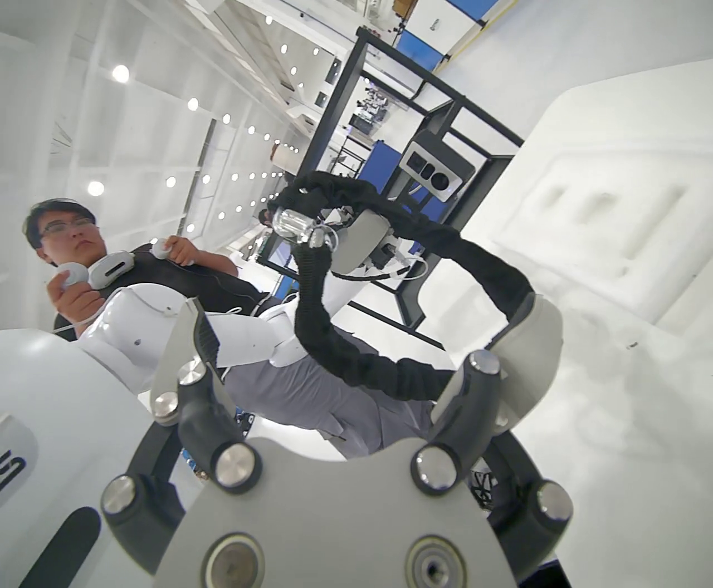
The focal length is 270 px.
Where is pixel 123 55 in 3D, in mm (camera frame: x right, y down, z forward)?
(-2553, -2586, 2867)

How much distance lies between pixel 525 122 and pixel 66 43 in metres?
4.31

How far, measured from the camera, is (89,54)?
254.3cm

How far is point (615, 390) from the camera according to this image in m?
0.27

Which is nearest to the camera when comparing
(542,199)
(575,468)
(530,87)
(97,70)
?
(575,468)

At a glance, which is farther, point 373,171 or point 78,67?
point 78,67

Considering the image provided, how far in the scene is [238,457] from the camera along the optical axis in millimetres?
57

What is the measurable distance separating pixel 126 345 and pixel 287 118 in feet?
22.67

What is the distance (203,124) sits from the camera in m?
4.53

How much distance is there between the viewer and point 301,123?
6.05 meters

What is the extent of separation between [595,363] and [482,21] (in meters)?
6.00

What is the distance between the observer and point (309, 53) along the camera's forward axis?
5461 mm

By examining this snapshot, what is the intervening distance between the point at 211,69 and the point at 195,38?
1.842ft

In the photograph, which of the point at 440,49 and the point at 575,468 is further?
the point at 440,49

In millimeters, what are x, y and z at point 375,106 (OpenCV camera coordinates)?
(627, -3574, 5420)

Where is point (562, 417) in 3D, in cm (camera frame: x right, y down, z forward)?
(26.8, 17.0, 30.8)

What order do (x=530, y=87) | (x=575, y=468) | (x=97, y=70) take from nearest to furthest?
(x=575, y=468)
(x=530, y=87)
(x=97, y=70)

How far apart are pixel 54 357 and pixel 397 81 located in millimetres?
6738

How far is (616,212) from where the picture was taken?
1.048 feet

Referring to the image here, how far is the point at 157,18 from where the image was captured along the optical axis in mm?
2987

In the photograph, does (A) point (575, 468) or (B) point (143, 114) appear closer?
(A) point (575, 468)

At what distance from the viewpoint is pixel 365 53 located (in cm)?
77.0

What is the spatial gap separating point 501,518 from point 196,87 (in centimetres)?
552.4
